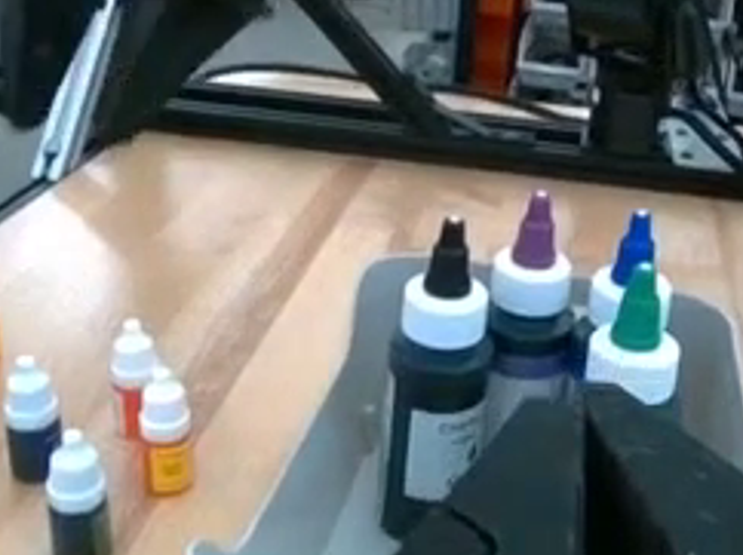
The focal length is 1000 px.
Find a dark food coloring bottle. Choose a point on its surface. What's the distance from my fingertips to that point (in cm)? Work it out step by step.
Where the fingertips would meet: pixel (579, 420), depth: about 10.9 cm
Dark food coloring bottle: pixel (437, 357), depth: about 32.0 cm
Forward = object depth - fingertip depth = 32.0 - 10.9 = 21.1 cm
Right of the fingertips: about -2.5 cm
Down from the fingertips: about 1.6 cm
Total distance = sqrt(forward^2 + right^2 + down^2) = sqrt(21.1^2 + (-2.5)^2 + 1.6^2) = 21.3 cm
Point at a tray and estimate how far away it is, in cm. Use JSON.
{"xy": [314, 547], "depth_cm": 32.9}
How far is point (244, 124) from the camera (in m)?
0.723
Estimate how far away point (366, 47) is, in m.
0.693
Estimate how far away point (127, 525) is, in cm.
35.4
